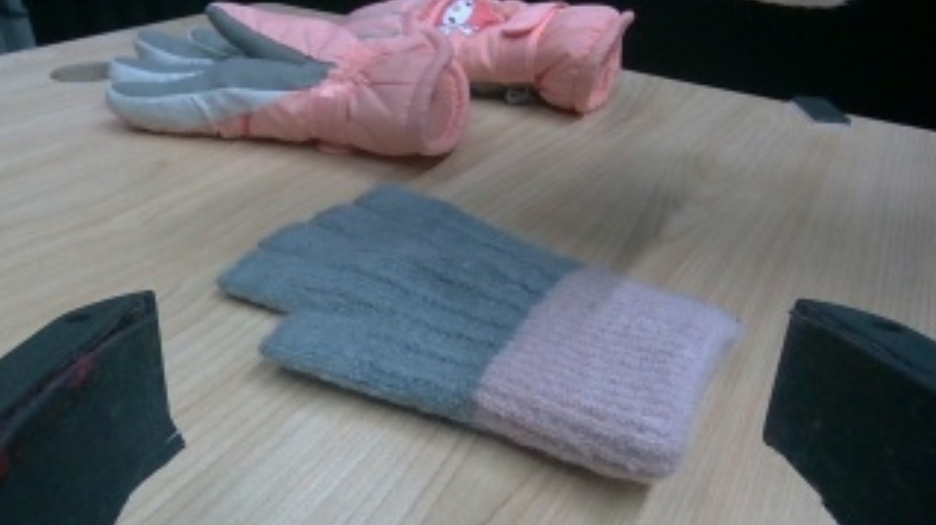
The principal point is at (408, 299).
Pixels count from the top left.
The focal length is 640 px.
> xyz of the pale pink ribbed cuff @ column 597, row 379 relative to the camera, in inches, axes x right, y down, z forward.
(1.9, 0.8, 6.5)
